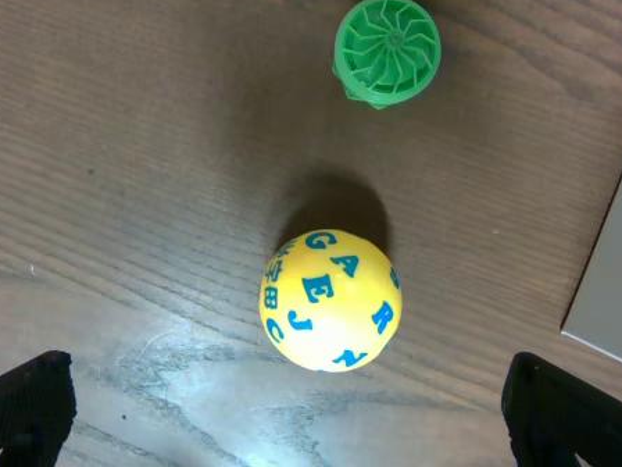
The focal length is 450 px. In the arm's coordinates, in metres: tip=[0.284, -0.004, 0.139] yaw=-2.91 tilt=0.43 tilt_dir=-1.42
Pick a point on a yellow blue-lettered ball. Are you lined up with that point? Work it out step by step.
Yellow blue-lettered ball: pixel (329, 285)
Where the gripper would land: (271, 290)
Gap right in the image: about 0.023 m
Gap up in the image: about 0.004 m
Image right, in the arm's axes = (cos(yaw), sin(yaw)) = (cos(-2.91), sin(-2.91)) = (-0.973, -0.230)
Image up, in the arm's axes = (-sin(yaw), cos(yaw)) = (0.230, -0.973)
Move = gap right * image right + gap up * image up = 0.023 * (-0.973, -0.230) + 0.004 * (0.230, -0.973) = (-0.021, -0.009) m
Goal = tip + move = (0.284, -0.004) + (-0.021, -0.009) = (0.263, -0.013) m
Distance to move = sqrt((-0.021)^2 + (-0.009)^2) = 0.023 m
Lined up (within 0.02 m)? 0.023 >= 0.02, so no
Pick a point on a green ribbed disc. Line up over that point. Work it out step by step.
Green ribbed disc: pixel (388, 52)
Where the gripper would land: (271, 290)
Gap right in the image: about 0.055 m
Gap up in the image: about 0.110 m
Image right, in the arm's axes = (cos(yaw), sin(yaw)) = (cos(-2.91), sin(-2.91)) = (-0.973, -0.230)
Image up, in the arm's axes = (-sin(yaw), cos(yaw)) = (0.230, -0.973)
Move = gap right * image right + gap up * image up = 0.055 * (-0.973, -0.230) + 0.110 * (0.230, -0.973) = (-0.028, -0.120) m
Goal = tip + move = (0.284, -0.004) + (-0.028, -0.120) = (0.256, -0.124) m
Distance to move = sqrt((-0.028)^2 + (-0.120)^2) = 0.123 m
Already lined up (within 0.02 m)? 0.123 >= 0.02, so no
